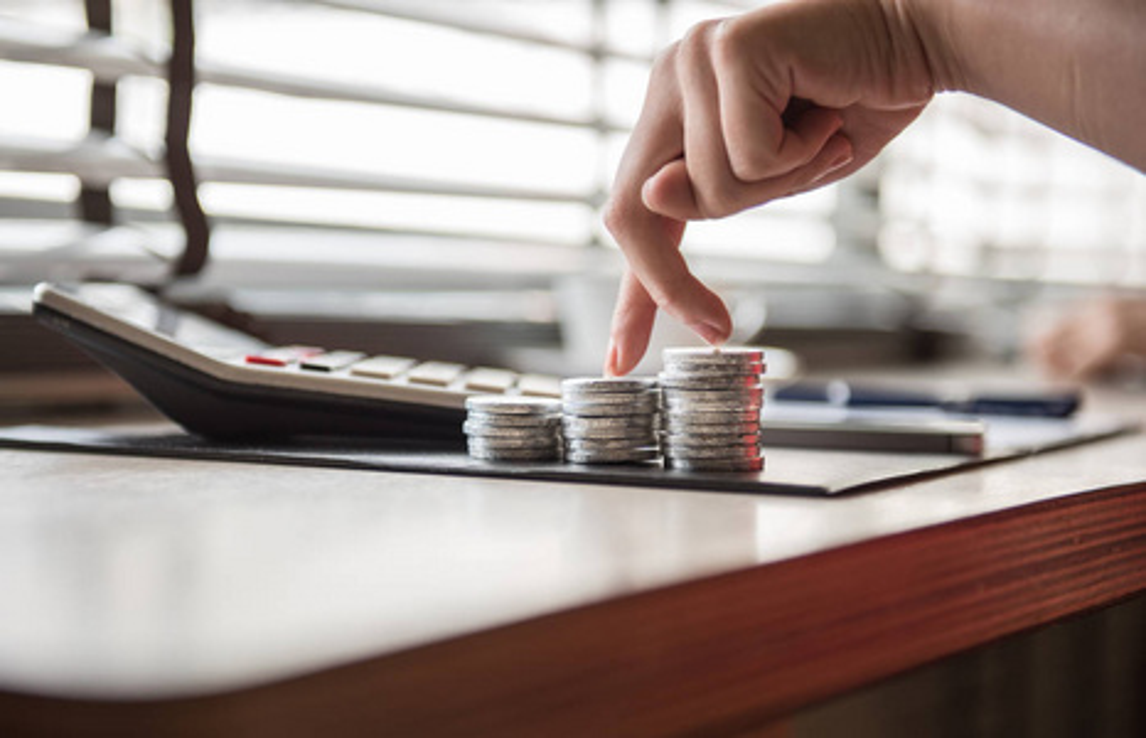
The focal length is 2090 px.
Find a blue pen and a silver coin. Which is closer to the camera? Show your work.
Blue pen: pixel (935, 399), depth: about 70.8 cm
Silver coin: pixel (707, 380), depth: about 50.8 cm
Compare the depths: 50.8 < 70.8
Closer to the camera: silver coin
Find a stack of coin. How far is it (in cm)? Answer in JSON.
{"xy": [711, 409], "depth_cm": 50.8}
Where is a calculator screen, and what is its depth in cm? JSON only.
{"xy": [165, 321], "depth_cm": 58.1}
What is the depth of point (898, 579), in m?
0.418
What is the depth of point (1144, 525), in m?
0.486
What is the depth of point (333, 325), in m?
0.869
